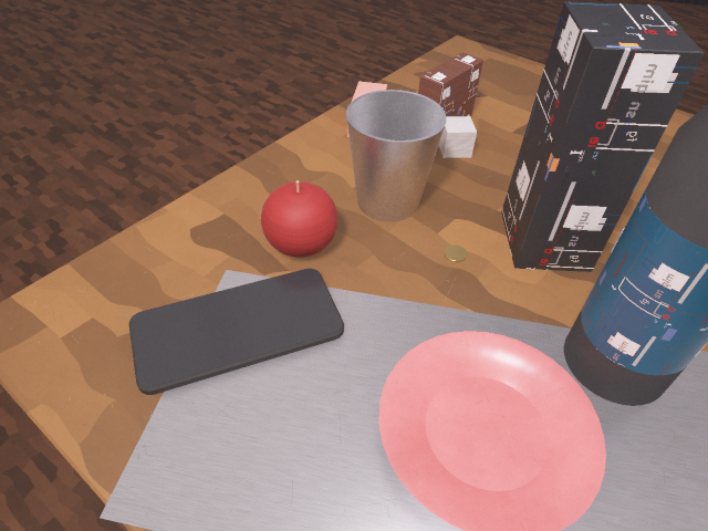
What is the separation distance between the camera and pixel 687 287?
29.3 centimetres

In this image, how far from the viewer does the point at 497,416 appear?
14.37 inches

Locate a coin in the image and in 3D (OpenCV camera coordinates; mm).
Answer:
[455, 253], at (91, -10, 478)

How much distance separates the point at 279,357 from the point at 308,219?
0.371 feet

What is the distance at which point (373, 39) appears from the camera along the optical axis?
238.1cm

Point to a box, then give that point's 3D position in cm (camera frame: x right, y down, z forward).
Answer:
(593,129), at (16.6, -9.4, 36.8)

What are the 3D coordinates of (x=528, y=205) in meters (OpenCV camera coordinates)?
(0.145, -0.050, 0.440)

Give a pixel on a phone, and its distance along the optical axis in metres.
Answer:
(231, 330), 0.404 metres

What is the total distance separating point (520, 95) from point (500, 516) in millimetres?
542

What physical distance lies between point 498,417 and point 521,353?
0.174ft

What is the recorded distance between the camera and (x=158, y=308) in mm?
417

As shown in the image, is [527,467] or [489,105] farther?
[489,105]

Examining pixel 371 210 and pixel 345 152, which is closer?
pixel 371 210

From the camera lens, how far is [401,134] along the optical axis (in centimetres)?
51.2

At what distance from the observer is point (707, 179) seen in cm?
25.7

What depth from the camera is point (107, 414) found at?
36.3cm

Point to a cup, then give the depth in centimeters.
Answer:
(389, 162), 44.7 centimeters

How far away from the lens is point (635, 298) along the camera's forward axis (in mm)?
320

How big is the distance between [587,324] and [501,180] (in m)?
0.23

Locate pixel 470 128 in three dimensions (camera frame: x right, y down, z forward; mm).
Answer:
(125, -147, 569)

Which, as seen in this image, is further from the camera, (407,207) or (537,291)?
(407,207)
